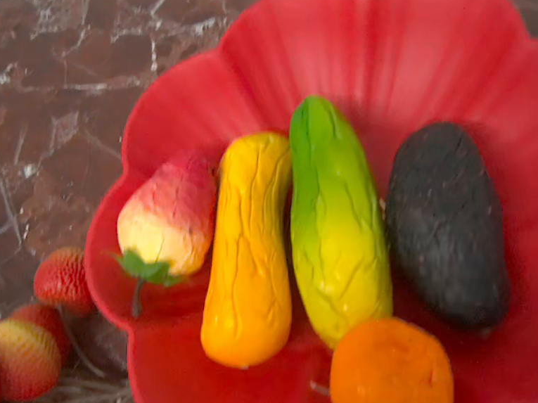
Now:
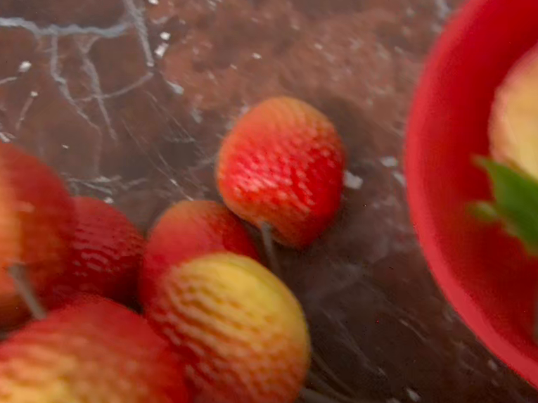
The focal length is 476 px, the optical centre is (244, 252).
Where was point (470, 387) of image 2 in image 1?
hidden
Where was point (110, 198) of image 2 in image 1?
[0, 314]
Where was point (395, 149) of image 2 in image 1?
hidden
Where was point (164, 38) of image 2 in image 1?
[27, 228]
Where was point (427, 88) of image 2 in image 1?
[92, 231]
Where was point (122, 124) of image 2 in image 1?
[6, 276]
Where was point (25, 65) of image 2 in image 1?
out of view
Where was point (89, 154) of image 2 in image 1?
out of view
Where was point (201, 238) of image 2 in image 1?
[24, 315]
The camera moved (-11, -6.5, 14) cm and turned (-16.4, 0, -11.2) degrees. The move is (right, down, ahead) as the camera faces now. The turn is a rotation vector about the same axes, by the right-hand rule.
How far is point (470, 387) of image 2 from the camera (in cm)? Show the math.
Same point in image 1: hidden, so can't triangulate
Depth ≈ 13.6 cm
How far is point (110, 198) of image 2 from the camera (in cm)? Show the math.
Same point in image 1: (0, 314)
Lens distortion: small
With the camera's turn undone = (0, 314) rotated by (16.4, 0, 11.2) degrees = (2, 128)
Shift in x = 2 - 110 = -108 px
Pixels from centre = 2 - 244 = -242 px
Depth = (focal length * move right - pixels from centre * move ahead) / shift = (476 * (-11) - (-242) * 14) / (-108) = (-5236 - (-3388)) / (-108) = -1848 / (-108) = 17.1 cm
